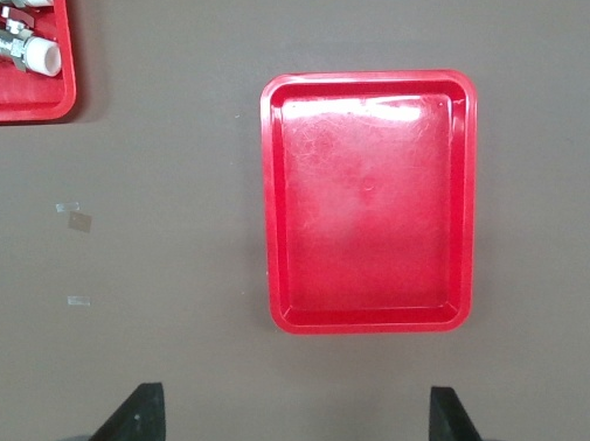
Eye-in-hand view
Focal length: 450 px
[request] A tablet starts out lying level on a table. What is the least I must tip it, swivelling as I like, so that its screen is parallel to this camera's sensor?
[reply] 10°
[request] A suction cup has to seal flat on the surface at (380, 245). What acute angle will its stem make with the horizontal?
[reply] 90°
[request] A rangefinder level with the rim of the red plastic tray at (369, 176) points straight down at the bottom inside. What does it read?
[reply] 31 mm
